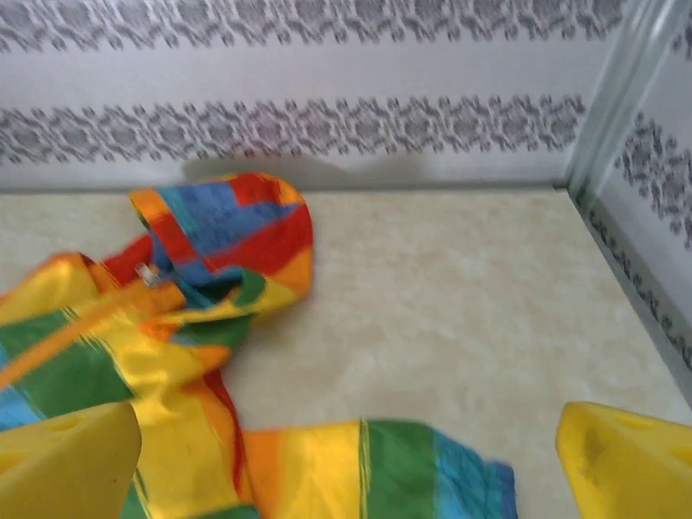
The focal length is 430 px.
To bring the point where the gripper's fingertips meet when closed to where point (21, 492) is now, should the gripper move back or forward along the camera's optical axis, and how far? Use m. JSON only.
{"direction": "back", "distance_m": 0.031}

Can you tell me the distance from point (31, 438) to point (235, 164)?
506 mm

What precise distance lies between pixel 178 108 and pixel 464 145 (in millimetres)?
348

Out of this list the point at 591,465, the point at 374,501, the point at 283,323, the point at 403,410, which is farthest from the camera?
the point at 283,323

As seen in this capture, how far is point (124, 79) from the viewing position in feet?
1.54

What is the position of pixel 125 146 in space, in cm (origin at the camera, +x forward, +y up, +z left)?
(52.6, 14.7, 27.5)

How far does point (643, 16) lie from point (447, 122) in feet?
0.70

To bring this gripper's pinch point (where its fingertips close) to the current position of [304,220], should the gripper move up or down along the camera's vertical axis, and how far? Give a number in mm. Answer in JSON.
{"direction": "up", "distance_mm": 84}

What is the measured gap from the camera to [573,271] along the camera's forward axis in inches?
17.13

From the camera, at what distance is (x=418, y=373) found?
356mm

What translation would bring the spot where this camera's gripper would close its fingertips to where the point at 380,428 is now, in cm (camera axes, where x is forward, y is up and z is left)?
(21.4, -8.4, -2.4)

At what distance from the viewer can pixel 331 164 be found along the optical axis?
21.63 inches

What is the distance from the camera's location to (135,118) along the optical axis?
502 millimetres

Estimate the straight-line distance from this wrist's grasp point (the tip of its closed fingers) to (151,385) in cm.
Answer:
24.7

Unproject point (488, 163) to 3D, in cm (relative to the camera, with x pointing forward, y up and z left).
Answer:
(55.1, 13.0, -18.5)

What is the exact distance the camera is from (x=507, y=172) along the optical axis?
56.0 centimetres

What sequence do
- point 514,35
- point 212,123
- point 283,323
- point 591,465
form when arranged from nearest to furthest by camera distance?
point 591,465 < point 283,323 < point 514,35 < point 212,123

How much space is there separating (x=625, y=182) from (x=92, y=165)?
2.142 ft

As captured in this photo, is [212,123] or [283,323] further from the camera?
[212,123]

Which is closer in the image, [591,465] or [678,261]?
[591,465]

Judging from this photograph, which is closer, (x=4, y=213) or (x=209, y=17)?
(x=209, y=17)

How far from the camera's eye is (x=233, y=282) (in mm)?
369

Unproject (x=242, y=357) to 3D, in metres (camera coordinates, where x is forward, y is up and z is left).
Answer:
(0.371, -0.081, 0.090)

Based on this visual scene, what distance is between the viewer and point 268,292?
0.35 metres

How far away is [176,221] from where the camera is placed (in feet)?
1.42

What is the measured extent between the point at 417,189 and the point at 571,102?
0.21m

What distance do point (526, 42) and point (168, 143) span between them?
1.407ft
